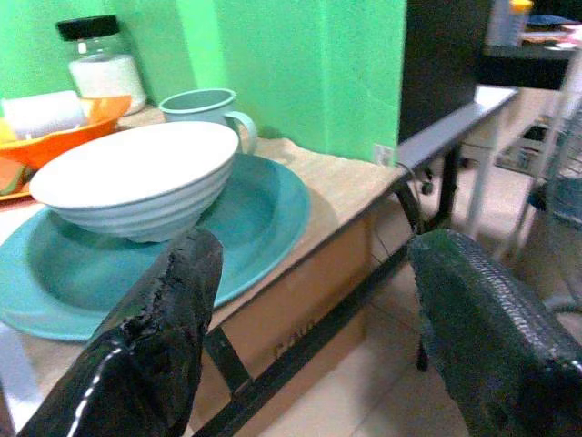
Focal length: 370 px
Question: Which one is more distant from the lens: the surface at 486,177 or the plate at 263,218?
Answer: surface at 486,177

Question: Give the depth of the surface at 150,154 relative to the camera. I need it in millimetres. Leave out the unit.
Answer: 340

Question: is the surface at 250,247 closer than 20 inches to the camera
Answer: yes

